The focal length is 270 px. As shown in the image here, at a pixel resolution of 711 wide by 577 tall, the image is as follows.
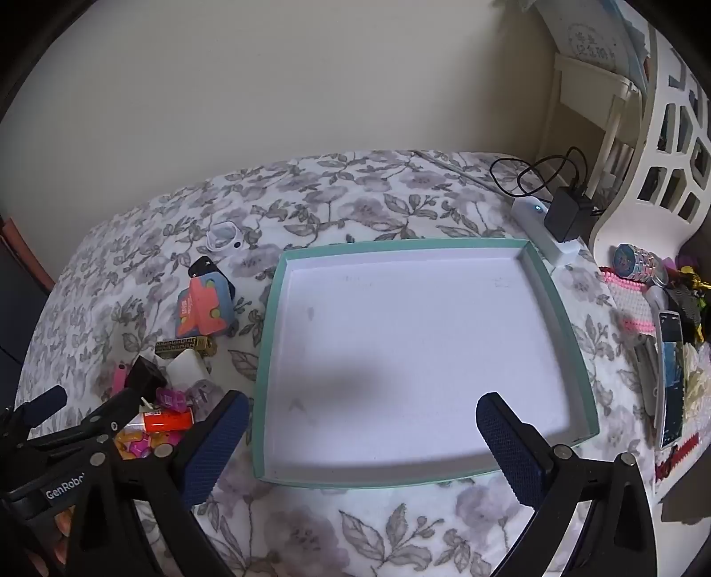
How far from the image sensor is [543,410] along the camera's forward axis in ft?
0.657

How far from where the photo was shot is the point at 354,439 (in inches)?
8.25

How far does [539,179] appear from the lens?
0.411m

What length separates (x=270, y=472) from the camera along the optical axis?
19.5 centimetres

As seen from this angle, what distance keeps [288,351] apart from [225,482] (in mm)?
144

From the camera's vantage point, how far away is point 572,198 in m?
0.226

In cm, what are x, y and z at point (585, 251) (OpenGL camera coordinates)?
(34.1, 9.3, -30.2)

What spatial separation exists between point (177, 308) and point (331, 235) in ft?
0.713

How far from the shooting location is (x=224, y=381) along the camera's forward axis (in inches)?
9.75

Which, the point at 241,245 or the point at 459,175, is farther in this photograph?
the point at 459,175

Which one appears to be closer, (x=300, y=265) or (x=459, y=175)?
(x=300, y=265)

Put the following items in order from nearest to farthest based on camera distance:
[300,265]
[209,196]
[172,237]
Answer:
[300,265] < [172,237] < [209,196]

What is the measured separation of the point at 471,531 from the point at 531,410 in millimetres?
120

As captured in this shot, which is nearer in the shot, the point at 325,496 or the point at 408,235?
the point at 325,496

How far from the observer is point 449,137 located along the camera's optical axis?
0.471 m

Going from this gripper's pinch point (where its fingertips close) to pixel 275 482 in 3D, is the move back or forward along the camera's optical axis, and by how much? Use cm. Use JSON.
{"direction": "forward", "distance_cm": 4.1}

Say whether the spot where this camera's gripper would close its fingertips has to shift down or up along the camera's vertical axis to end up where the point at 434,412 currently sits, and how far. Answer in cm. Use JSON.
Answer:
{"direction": "down", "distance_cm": 4.8}

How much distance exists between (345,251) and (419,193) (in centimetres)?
17.9

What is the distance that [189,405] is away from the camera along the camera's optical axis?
0.222 metres

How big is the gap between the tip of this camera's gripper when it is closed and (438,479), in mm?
106

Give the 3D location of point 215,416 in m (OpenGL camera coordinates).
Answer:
(-0.050, -0.036, -0.080)

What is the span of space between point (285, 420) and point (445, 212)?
0.327 meters

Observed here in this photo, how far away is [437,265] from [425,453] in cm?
20.0

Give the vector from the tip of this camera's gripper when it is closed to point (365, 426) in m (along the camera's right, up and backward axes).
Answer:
(0.003, -0.058, -0.085)

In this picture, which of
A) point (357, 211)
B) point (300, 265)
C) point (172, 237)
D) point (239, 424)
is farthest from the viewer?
point (172, 237)

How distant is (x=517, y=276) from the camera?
283mm

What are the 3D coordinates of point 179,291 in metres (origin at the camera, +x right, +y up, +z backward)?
(-0.253, 0.030, -0.322)
